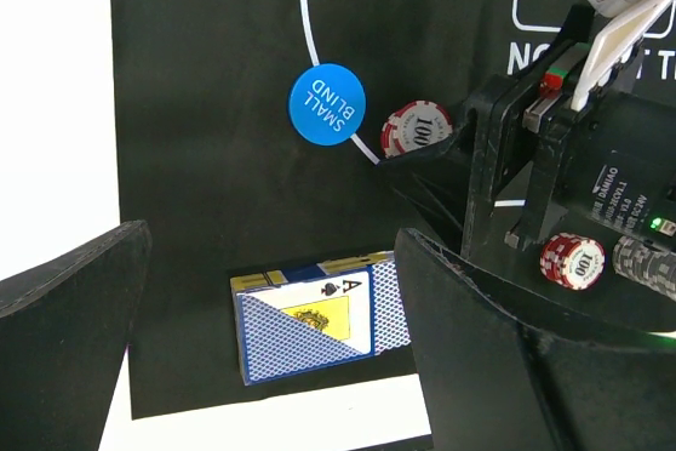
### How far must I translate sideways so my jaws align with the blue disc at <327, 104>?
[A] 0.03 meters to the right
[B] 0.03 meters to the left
A

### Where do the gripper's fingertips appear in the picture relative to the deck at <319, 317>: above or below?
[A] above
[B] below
A

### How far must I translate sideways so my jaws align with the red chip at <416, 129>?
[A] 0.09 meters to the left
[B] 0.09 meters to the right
B

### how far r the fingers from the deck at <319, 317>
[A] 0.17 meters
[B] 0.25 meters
A

